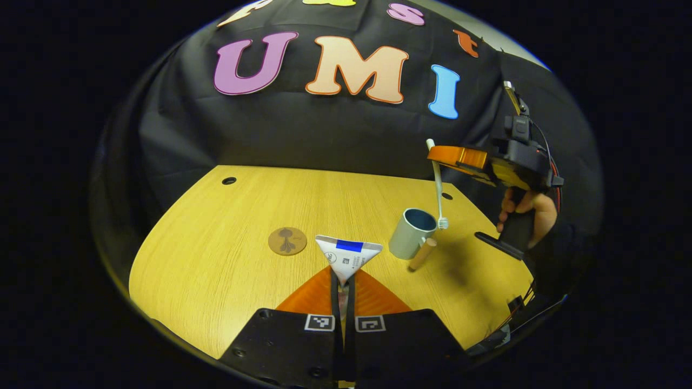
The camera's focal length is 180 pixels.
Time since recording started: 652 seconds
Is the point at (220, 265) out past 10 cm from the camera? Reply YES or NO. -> YES.
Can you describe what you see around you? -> I see a wooden table with a cup, a round coaster-like disc and a white tube held between my gripper's fingers. On the right, a hand holds another gripper that has a toothbrush at its tip. Behind the table is a dark cloth with colourful letters on it.
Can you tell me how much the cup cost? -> I can't tell its price from the photo.
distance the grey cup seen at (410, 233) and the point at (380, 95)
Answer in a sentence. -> Between the grey cup seen at (410, 233) and the point at (380, 95), the distance is 53.7 cm.
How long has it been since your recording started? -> 652 seconds
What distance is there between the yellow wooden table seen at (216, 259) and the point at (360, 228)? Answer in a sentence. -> The actual distance between the yellow wooden table seen at (216, 259) and the point at (360, 228) is close to 32.2 cm.
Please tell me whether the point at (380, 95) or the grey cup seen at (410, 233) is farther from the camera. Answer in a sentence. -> Of the point at (380, 95) and the grey cup seen at (410, 233), the one farther from the camera is the point at (380, 95).
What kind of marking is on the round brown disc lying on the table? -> A dark picture or silhouette
